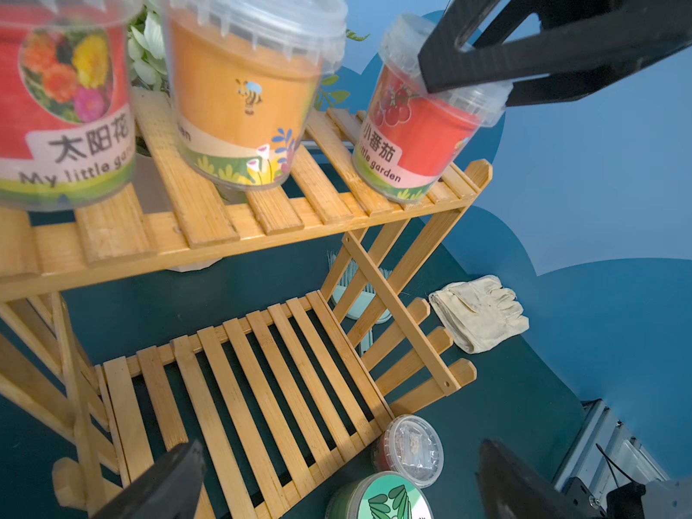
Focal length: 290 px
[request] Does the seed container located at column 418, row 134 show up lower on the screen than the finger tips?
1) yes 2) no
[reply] 2
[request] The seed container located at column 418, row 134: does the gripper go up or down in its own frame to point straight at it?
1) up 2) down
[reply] 1
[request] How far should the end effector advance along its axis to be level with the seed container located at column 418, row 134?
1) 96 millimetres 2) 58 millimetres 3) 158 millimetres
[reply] 1
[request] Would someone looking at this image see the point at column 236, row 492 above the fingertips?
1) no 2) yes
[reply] 1
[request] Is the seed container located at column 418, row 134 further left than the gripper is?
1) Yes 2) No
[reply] 2
